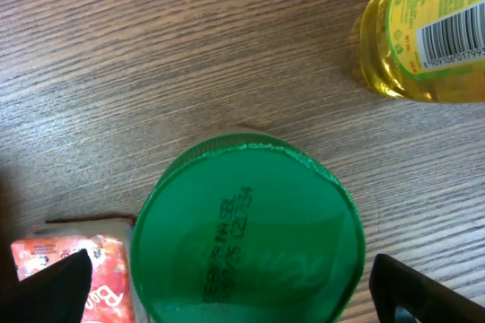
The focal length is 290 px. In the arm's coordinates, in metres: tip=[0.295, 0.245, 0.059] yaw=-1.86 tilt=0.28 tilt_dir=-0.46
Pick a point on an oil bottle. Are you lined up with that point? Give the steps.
Oil bottle: pixel (436, 49)
Spot straight below the gripper: (230, 267)
Error right in the picture ≈ 0.074 m
Error up in the picture ≈ 0.073 m
Picture right, in the arm's axes = (cos(yaw), sin(yaw)) = (cos(-1.86), sin(-1.86)) = (-0.285, -0.958)
Picture up, in the arm's axes = (-sin(yaw), cos(yaw)) = (0.958, -0.285)
Move = error right · picture right + error up · picture up = 0.074 · (-0.285, -0.958) + 0.073 · (0.958, -0.285) = (0.049, -0.092) m
Target = tip + move = (0.295, 0.245) + (0.049, -0.092) = (0.344, 0.153) m
Length of the move = √(0.049² + (-0.092)²) = 0.104 m
Lined up (within 0.02 m)? 0.104 ≥ 0.02, so no
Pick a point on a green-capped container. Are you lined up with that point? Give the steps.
Green-capped container: pixel (251, 234)
Spot straight below the gripper: (230, 267)
Error right in the picture ≈ 0.005 m
Error up in the picture ≈ 0.017 m
Picture right, in the arm's axes = (cos(yaw), sin(yaw)) = (cos(-1.86), sin(-1.86)) = (-0.285, -0.958)
Picture up, in the arm's axes = (-sin(yaw), cos(yaw)) = (0.958, -0.285)
Move = error right · picture right + error up · picture up = 0.005 · (-0.285, -0.958) + 0.017 · (0.958, -0.285) = (0.015, -0.010) m
Target = tip + move = (0.295, 0.245) + (0.015, -0.010) = (0.310, 0.235) m
Length of the move = √(0.015² + (-0.010)²) = 0.018 m
Lined up (within 0.02 m)? 0.018 < 0.02, so yes
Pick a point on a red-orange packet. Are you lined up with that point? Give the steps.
Red-orange packet: pixel (110, 280)
Spot straight below the gripper: (230, 267)
Error right in the picture ≈ -0.056 m
Error up in the picture ≈ -0.029 m
Picture right, in the arm's axes = (cos(yaw), sin(yaw)) = (cos(-1.86), sin(-1.86)) = (-0.285, -0.958)
Picture up, in the arm's axes = (-sin(yaw), cos(yaw)) = (0.958, -0.285)
Move = error right · picture right + error up · picture up = -0.056 · (-0.285, -0.958) + (-0.029) · (0.958, -0.285) = (-0.012, 0.062) m
Target = tip + move = (0.295, 0.245) + (-0.012, 0.062) = (0.283, 0.307) m
Length of the move = √((-0.012)² + 0.062²) = 0.063 m
Lined up (within 0.02 m)? 0.063 ≥ 0.02, so no
